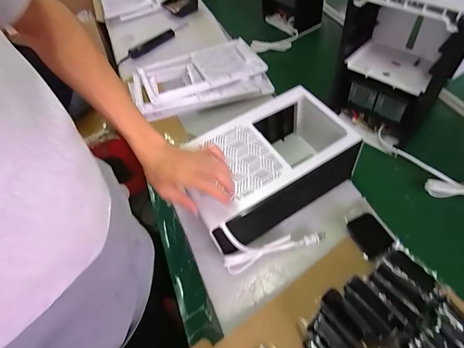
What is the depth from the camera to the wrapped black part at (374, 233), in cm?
54.7
